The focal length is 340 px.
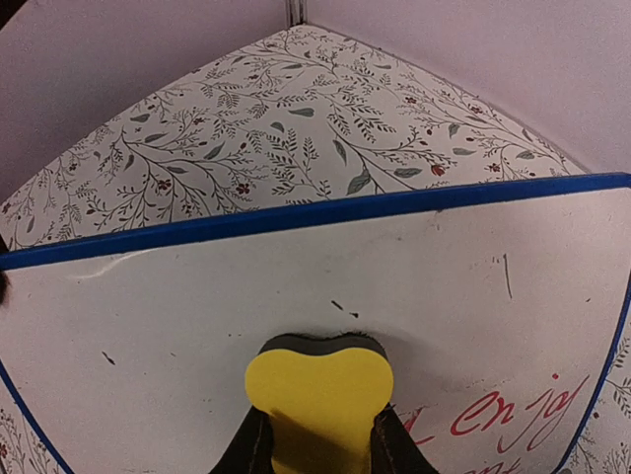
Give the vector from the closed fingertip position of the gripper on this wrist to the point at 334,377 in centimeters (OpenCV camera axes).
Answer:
(0.3, -1.7, -1.4)

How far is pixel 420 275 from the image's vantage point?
3.96 inches

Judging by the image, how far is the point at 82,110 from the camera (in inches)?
15.41

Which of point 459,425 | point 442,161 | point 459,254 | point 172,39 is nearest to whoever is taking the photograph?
point 459,254

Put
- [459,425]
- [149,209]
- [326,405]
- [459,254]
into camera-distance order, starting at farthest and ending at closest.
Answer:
[149,209] → [459,425] → [459,254] → [326,405]

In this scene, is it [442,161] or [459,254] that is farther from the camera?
[442,161]

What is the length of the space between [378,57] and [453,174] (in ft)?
0.844

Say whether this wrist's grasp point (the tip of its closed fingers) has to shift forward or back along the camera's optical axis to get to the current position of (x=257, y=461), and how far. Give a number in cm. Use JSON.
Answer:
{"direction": "back", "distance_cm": 2.3}

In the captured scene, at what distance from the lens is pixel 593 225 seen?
0.335 ft

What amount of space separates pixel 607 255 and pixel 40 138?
1.973 feet

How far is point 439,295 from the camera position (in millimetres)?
103

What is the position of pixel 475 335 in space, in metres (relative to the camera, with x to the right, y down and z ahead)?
(0.058, 0.036, 0.109)

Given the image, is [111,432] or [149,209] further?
[149,209]

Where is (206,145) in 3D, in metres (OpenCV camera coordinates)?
(-0.126, -0.102, 0.361)

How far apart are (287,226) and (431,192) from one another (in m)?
0.043

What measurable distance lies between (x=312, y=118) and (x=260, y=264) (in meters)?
0.322

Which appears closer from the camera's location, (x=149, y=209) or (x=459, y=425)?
(x=459, y=425)

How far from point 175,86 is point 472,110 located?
1.396ft

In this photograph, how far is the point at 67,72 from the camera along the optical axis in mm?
344

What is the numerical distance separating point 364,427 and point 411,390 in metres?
0.041

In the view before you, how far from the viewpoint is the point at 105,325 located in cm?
9.5

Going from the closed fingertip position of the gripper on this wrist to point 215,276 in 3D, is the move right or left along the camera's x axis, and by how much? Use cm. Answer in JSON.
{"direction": "left", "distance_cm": 3.1}

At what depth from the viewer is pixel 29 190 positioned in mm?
338

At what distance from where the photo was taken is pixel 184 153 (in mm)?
356

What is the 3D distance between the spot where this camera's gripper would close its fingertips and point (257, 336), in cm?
3.0

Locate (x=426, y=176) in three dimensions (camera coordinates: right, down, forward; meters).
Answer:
(0.113, -0.061, 0.332)

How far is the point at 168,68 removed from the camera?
0.466 meters
